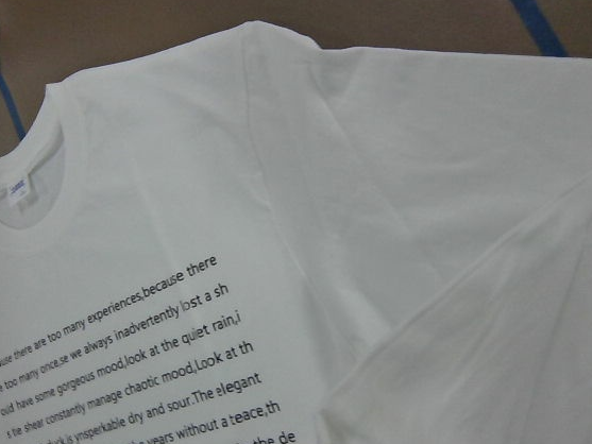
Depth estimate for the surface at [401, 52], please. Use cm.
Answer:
Approx. 30.1 cm.
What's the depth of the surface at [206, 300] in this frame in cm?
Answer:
Approx. 36.7 cm.
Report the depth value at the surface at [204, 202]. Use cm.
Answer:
Approx. 36.6 cm.
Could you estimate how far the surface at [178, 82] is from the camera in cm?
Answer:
Approx. 37.1 cm.
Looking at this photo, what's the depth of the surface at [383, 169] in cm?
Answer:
Approx. 31.0 cm.
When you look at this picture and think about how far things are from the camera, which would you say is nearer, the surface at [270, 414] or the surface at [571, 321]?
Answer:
The surface at [571, 321].
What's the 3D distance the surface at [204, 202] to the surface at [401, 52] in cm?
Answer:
Approx. 17.2 cm.
